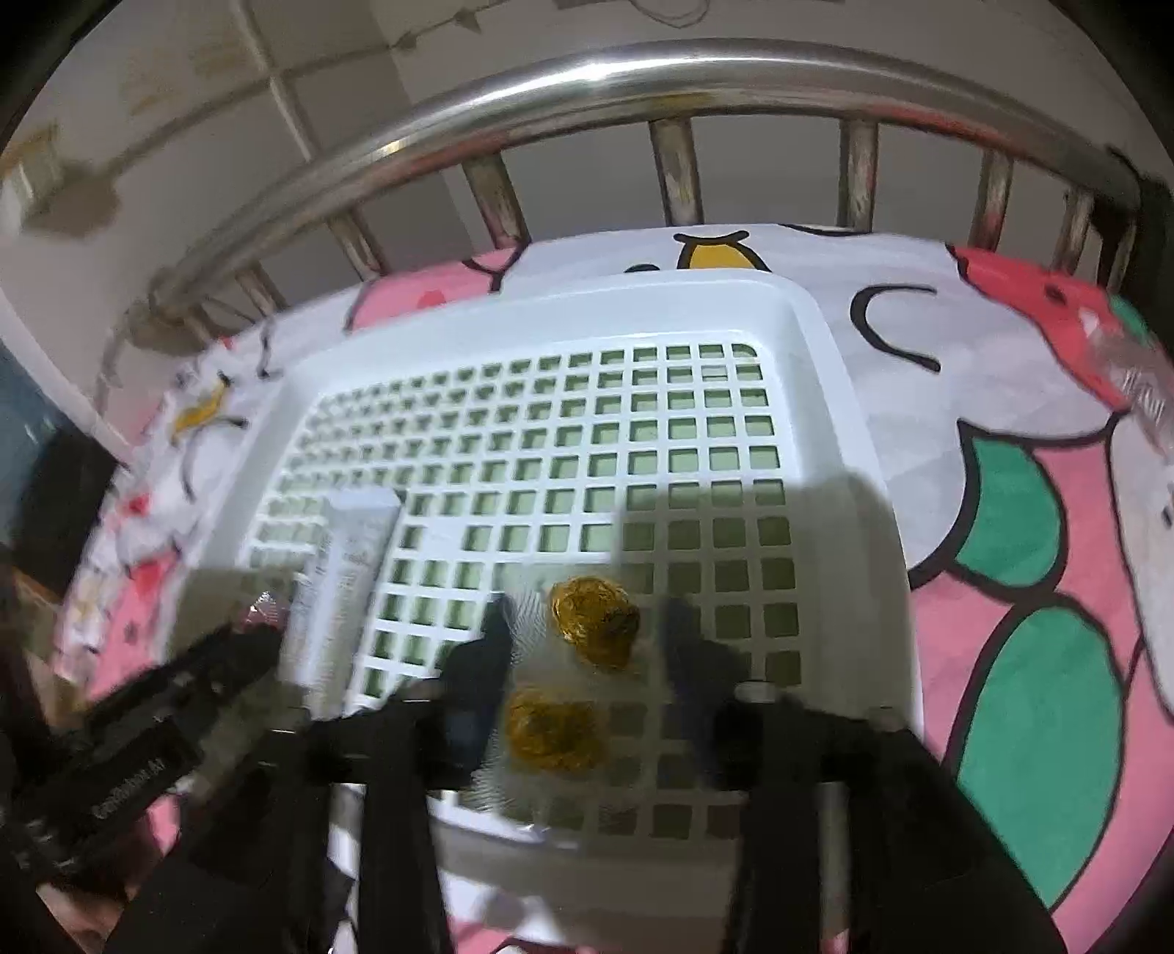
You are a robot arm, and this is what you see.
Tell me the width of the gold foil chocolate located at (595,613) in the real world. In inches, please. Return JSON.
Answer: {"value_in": 1.0}
